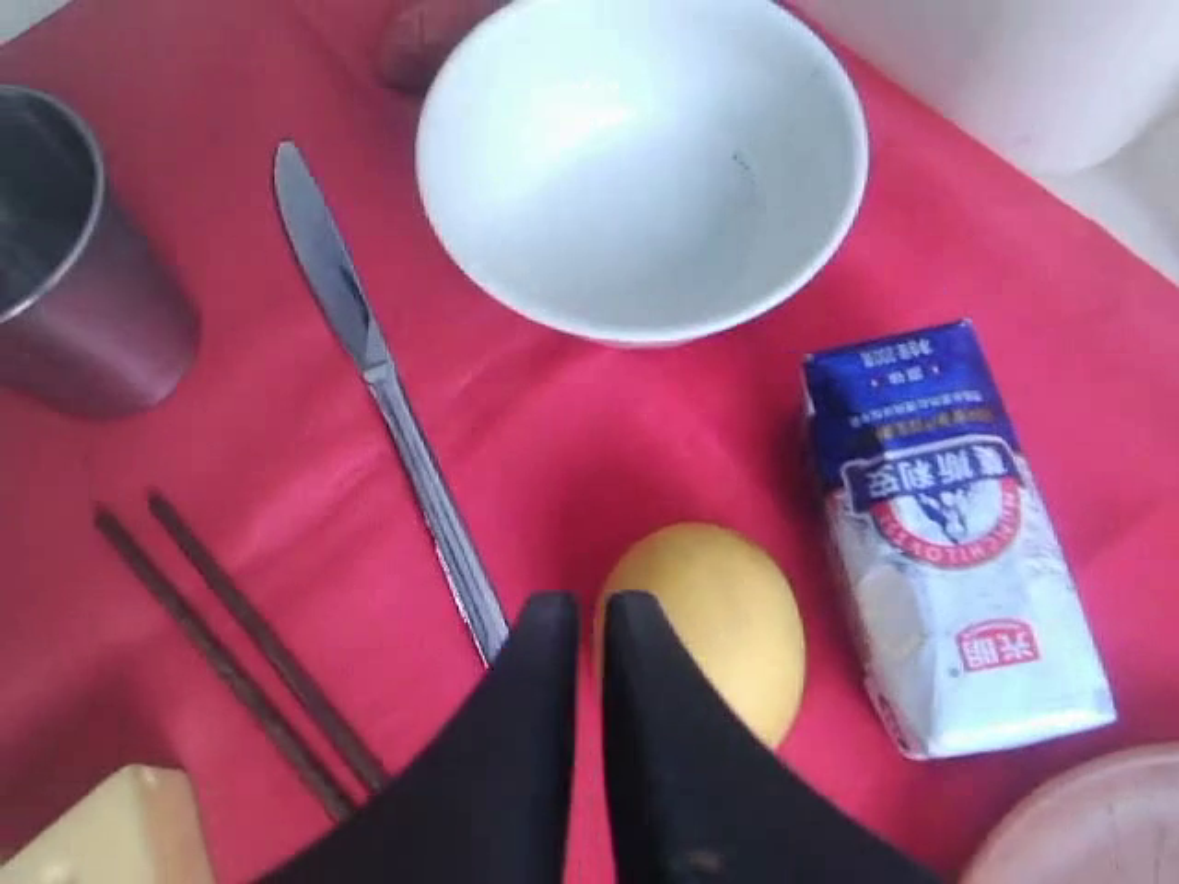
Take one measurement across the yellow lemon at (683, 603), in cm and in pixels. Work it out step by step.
Real size ≈ 5.2 cm
Endpoints: (615, 568), (804, 667)
Size in the image = √((804 − 615)² + (667 − 568)²) = 213 px
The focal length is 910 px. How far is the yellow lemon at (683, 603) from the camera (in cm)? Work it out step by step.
Depth = focal length × real size / size in the image = 910 × 5.2 / 213 = 22.2 cm
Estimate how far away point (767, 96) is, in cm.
28.9
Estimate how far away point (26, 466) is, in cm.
29.0
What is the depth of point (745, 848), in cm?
6.5
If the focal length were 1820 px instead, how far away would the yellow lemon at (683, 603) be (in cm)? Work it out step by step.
Depth = focal length × real size / size in the image = 1820 × 5.2 / 213 = 44.4 cm
